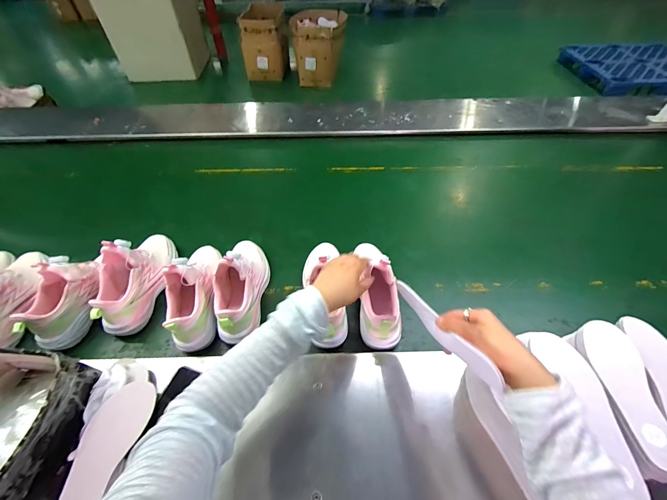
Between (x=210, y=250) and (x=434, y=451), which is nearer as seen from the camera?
(x=434, y=451)

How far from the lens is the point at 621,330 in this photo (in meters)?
0.499

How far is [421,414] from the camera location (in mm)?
625

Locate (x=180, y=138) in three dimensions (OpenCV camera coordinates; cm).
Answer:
(-54.3, -39.6, 107.3)

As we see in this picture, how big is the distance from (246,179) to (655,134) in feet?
4.990

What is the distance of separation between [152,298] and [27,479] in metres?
0.327

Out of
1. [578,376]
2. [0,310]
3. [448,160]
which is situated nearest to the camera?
[578,376]

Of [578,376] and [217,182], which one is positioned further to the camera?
[217,182]

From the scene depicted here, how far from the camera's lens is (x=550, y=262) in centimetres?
74.9

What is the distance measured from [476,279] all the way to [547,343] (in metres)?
0.229

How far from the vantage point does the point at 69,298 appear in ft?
1.917

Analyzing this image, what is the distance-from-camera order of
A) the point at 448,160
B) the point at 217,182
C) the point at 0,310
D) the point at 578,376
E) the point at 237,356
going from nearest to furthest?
the point at 237,356 → the point at 578,376 → the point at 0,310 → the point at 448,160 → the point at 217,182

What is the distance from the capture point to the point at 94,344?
0.607 m

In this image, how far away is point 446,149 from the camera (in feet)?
3.465

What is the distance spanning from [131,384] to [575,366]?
0.716 metres

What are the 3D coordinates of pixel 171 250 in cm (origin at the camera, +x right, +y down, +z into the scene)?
(-39.4, 0.0, 73.4)

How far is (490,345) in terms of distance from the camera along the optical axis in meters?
0.343

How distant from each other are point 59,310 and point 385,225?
0.735 metres

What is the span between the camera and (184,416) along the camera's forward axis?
0.343 metres

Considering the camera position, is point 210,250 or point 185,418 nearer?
point 185,418

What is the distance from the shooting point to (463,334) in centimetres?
37.4

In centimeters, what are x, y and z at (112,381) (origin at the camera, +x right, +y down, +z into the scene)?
(-36.7, 21.7, 50.1)

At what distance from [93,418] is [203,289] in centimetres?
25.3
